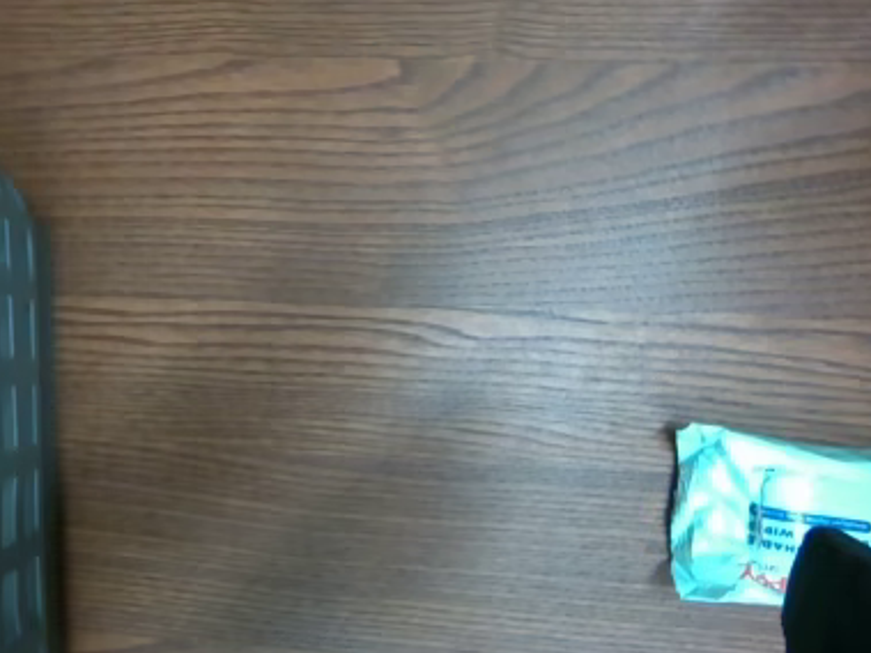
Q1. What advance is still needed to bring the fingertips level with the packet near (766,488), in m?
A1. Around 0.177 m to go.

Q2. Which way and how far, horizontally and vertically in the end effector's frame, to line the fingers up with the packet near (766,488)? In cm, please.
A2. Go 17.6 cm right and 13.3 cm down.

